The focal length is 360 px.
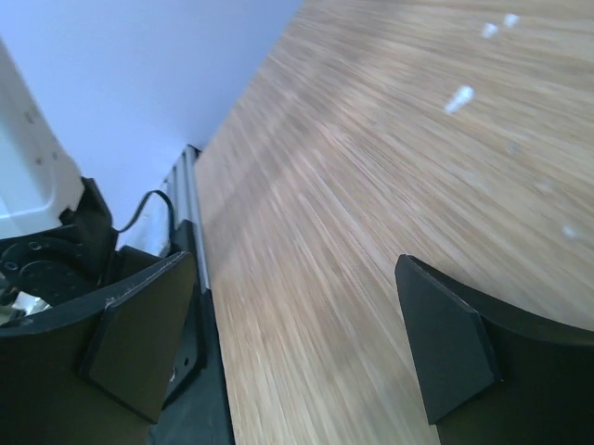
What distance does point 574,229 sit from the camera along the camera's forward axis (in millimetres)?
119

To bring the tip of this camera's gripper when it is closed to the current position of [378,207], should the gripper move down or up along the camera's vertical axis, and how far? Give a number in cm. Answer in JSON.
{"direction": "up", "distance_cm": 2.6}

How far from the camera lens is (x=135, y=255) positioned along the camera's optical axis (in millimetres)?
313

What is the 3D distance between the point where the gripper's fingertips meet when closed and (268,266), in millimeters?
109

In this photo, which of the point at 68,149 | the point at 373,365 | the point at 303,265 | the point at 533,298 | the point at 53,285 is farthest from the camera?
the point at 68,149

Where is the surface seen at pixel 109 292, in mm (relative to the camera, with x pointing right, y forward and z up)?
(-52, 100, -19)

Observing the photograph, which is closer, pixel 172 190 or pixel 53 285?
pixel 53 285

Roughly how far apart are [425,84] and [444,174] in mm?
66

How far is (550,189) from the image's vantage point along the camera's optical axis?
0.129m

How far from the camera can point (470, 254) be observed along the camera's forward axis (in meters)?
0.143

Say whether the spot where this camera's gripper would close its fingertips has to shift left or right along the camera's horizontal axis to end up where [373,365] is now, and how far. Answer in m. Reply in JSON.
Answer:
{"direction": "right", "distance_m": 0.035}

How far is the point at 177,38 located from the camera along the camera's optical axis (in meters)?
0.501

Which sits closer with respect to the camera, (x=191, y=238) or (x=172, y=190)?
(x=191, y=238)

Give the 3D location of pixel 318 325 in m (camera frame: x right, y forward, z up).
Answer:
(0.011, 0.194, -0.056)

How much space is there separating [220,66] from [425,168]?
17.66 inches

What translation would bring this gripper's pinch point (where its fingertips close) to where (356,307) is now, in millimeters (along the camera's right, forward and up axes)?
(31, 29, -24)

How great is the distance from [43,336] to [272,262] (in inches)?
7.56

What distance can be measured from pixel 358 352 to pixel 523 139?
0.376 ft

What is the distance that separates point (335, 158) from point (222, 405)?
175 mm

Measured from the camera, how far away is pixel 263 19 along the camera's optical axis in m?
0.517

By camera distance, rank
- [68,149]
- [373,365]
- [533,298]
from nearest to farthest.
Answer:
[533,298]
[373,365]
[68,149]

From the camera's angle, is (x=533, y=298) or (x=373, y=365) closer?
(x=533, y=298)

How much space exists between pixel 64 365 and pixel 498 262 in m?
0.136

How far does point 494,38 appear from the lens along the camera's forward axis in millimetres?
178

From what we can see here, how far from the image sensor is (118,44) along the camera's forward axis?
0.485 m

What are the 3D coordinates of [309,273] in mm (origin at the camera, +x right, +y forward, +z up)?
(7, 217, -31)

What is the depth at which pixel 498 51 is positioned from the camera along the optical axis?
17.2 cm
